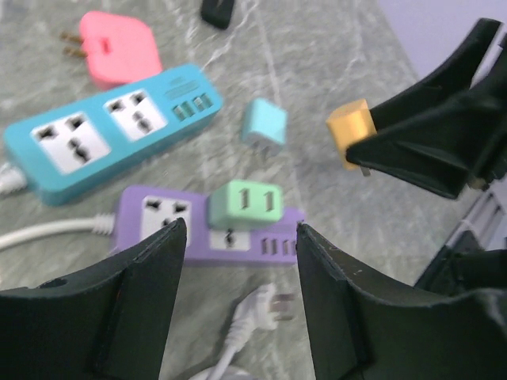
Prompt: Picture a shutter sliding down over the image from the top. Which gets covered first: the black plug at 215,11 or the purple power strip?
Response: the black plug

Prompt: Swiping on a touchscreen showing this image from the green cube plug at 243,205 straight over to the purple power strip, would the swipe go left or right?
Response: left

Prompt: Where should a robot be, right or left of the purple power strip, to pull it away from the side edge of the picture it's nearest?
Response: right

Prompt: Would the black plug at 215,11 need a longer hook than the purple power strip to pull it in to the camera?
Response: yes

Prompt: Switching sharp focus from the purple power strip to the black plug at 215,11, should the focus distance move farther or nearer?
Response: farther

